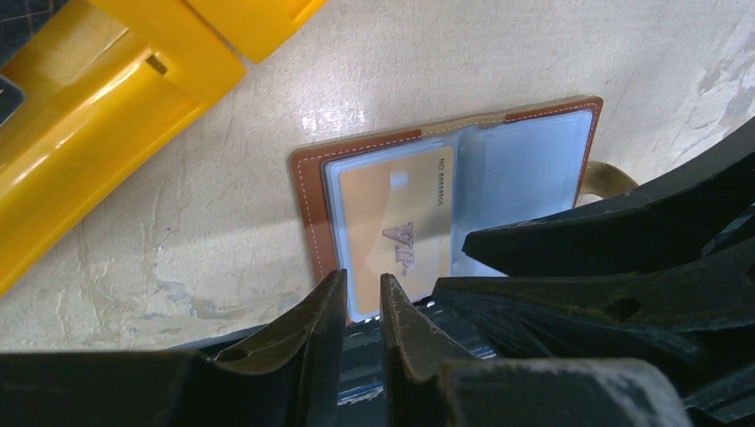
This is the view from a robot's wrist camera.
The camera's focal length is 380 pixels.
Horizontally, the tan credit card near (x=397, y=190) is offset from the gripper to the right.
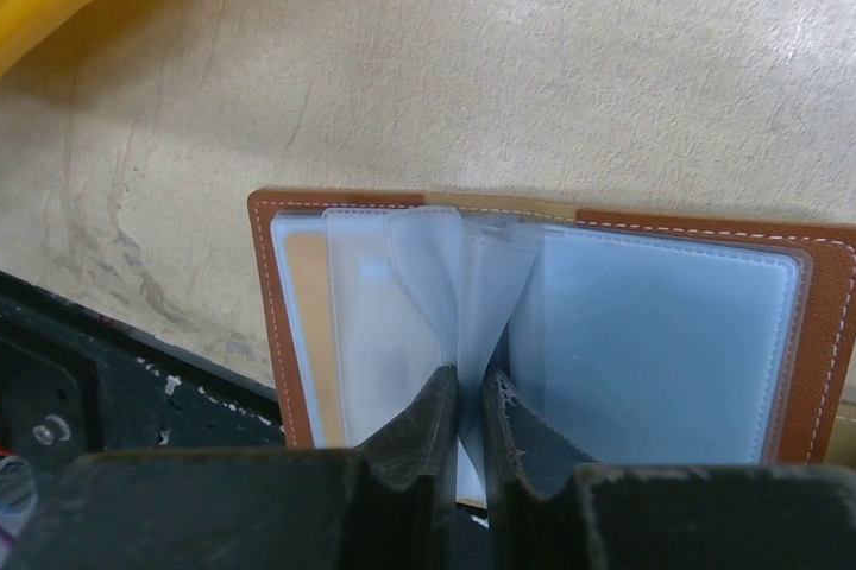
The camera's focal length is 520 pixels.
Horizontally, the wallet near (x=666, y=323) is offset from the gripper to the right.
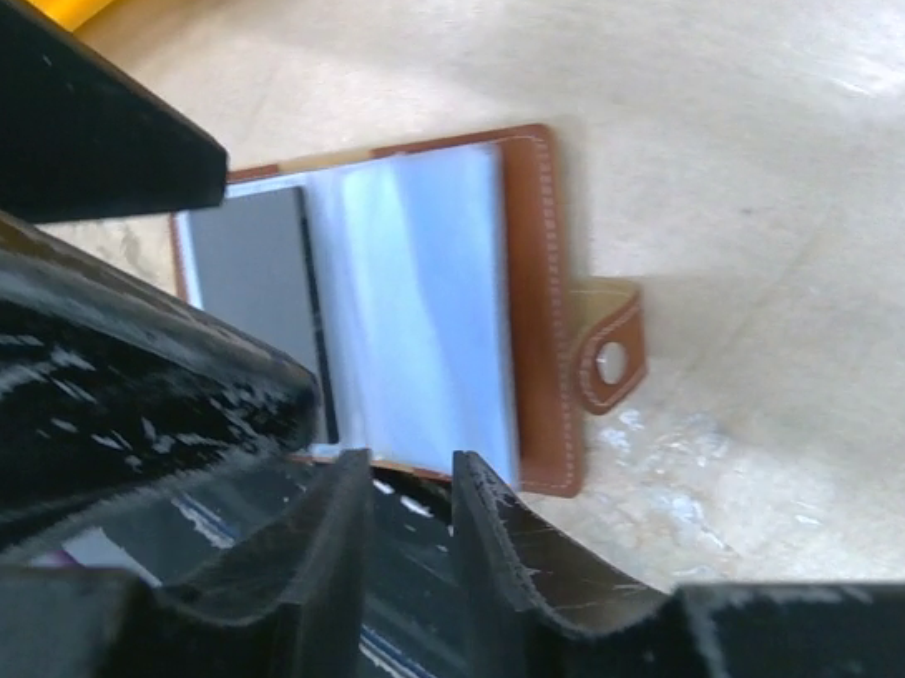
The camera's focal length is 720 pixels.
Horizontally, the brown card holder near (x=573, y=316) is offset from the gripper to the right.
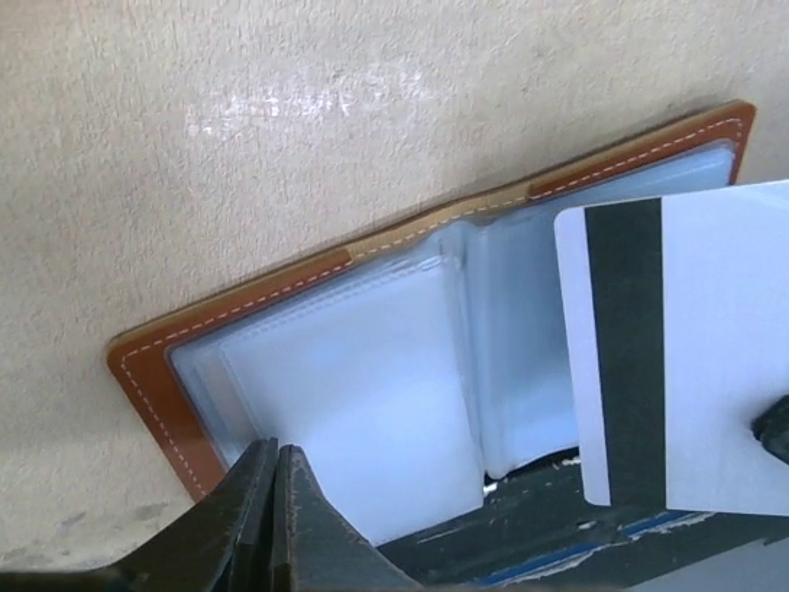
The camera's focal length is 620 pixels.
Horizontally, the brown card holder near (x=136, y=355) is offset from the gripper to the left.
